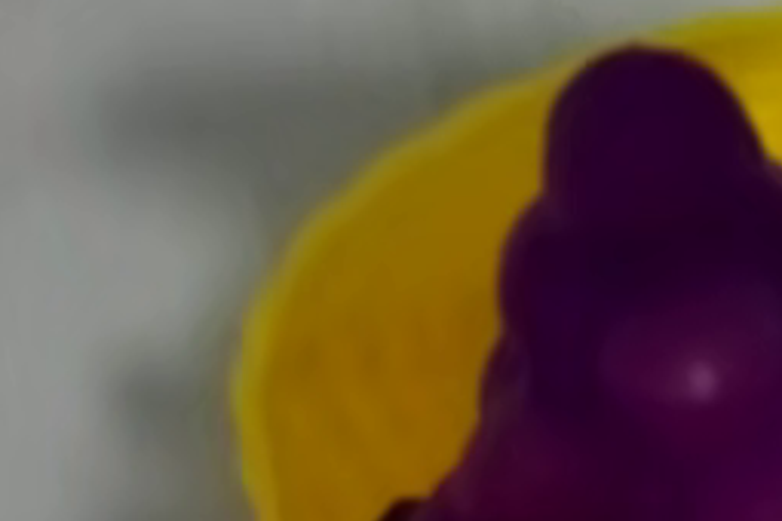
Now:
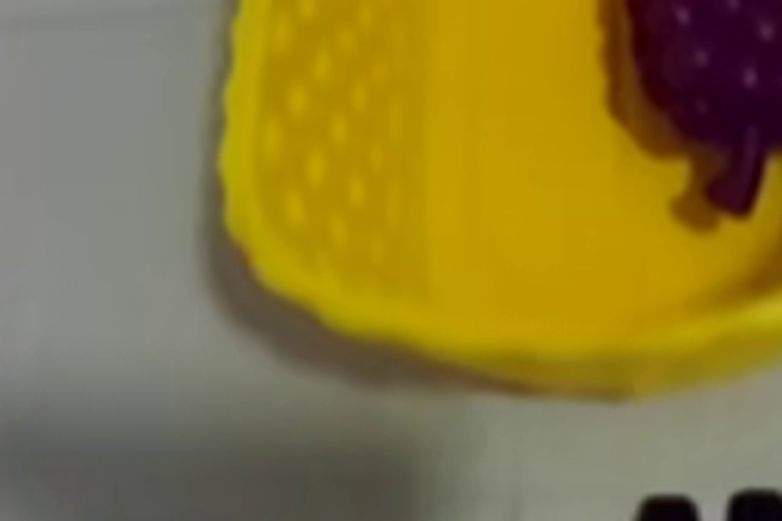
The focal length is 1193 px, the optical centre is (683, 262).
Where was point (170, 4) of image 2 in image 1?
[227, 489]
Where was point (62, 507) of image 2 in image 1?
out of view
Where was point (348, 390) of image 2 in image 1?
out of view
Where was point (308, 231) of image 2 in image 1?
out of view
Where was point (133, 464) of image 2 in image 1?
out of view
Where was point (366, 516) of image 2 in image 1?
out of view
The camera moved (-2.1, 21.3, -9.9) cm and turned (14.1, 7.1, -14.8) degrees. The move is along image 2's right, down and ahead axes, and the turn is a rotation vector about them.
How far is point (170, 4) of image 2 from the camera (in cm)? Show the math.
In image 1: (227, 489)
Lens distortion: too large to triangulate
Depth ≈ 42.1 cm
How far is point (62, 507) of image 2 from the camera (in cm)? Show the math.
In image 1: out of view, so can't triangulate
Depth ≈ 36.3 cm
